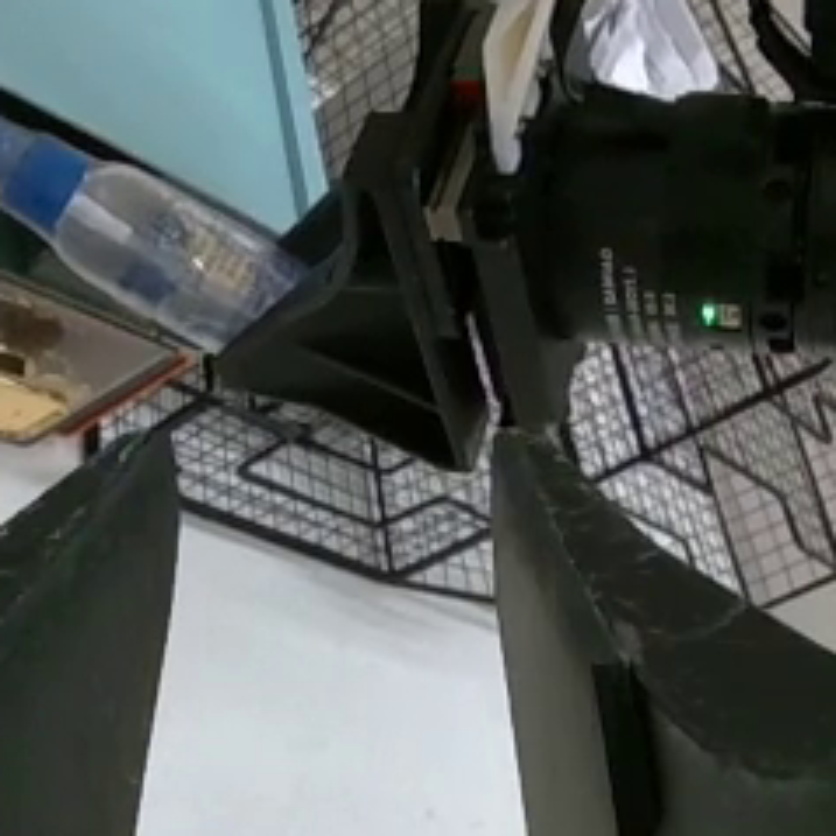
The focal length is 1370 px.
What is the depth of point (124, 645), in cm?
12.1
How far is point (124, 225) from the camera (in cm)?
33.6
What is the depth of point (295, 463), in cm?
64.1
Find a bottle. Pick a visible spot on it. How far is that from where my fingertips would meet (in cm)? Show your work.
Where the fingertips would meet: at (322, 459), depth ~ 14.9 cm
Bottle: at (162, 253), depth ~ 34.0 cm
Forward = object depth - fingertip depth = 34.0 - 14.9 = 19.1 cm
Right of the fingertips ~ -4.7 cm
Down from the fingertips ~ -3.0 cm
Distance = sqrt(forward**2 + right**2 + down**2) = sqrt(19.1**2 + (-4.7)**2 + (-3.0)**2) = 19.9 cm
